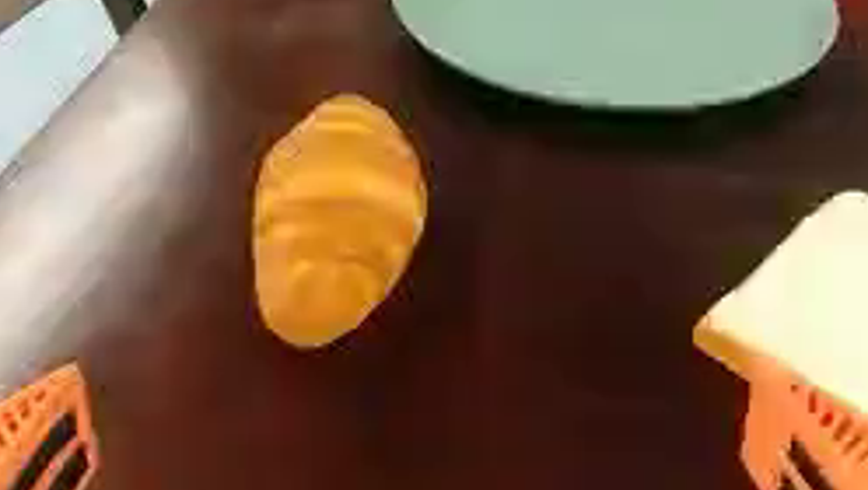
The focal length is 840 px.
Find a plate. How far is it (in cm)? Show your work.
Location: (617, 5)
Edge pixels: (393, 7), (838, 7)
Size in the image = 838 - 393 = 445 px
Actual size ≈ 25.1 cm
Depth = focal length * actual size / size in the image = 840 * 25.1 / 445 = 47.4 cm
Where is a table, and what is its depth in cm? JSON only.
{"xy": [561, 295], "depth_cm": 32.4}
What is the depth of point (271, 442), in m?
0.275
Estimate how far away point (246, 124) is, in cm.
41.2
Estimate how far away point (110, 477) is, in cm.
26.6
